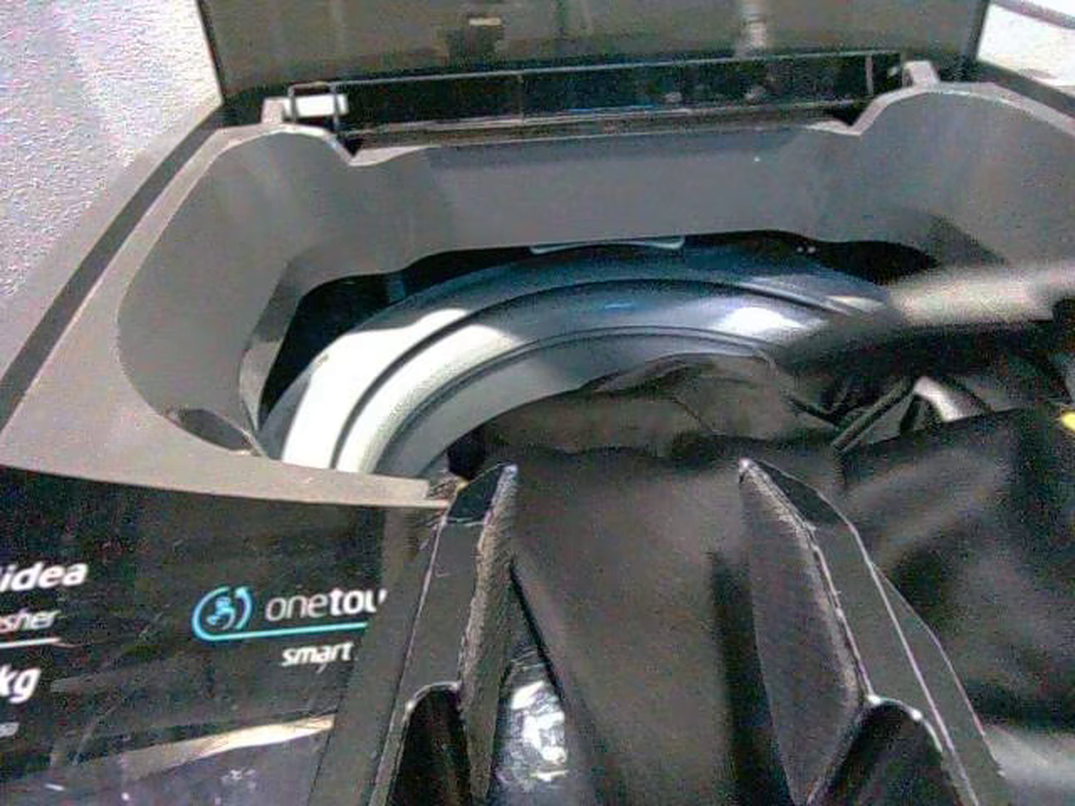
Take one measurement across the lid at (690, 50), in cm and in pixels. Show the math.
Real size: about 41.4 cm
Opposite edges: (214, 50), (973, 50)
Size in the image = 973 - 214 = 759 px
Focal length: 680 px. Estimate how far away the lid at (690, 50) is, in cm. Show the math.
Distance = focal length * real size / size in the image = 680 * 41.4 / 759 = 37.1 cm
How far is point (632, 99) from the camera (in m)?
0.377
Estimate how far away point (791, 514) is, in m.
0.084
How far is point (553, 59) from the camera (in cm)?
37.3
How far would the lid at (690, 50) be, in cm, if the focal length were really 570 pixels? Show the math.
Distance = focal length * real size / size in the image = 570 * 41.4 / 759 = 31.1 cm
